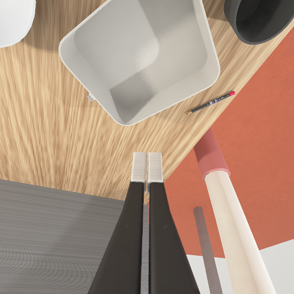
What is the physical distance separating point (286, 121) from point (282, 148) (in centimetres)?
37.0

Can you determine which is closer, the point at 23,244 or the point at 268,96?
the point at 23,244

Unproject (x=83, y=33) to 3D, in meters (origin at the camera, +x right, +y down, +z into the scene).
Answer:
(-0.108, -0.191, 0.291)

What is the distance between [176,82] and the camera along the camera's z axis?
353 millimetres

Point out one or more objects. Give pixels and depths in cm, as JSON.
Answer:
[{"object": "pencil", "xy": [212, 102], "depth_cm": 38.1}, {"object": "cup", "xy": [258, 18], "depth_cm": 26.0}, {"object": "bin", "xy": [142, 55], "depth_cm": 31.6}]

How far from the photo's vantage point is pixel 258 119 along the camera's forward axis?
1.476 metres

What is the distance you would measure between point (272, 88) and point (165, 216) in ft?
5.186

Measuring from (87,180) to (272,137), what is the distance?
174.3cm

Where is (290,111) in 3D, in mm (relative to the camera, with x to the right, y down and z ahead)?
(1186, -289, 1426)

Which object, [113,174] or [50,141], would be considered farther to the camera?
[113,174]

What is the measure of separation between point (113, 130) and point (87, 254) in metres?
0.409

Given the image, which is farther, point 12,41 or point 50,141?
point 50,141

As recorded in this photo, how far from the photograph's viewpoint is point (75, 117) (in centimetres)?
41.6

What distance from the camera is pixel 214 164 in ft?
1.801

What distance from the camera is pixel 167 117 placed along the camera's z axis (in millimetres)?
418

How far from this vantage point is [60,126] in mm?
435

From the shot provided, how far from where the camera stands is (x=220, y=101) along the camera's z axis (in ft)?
1.273

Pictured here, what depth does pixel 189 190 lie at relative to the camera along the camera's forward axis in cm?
230.3
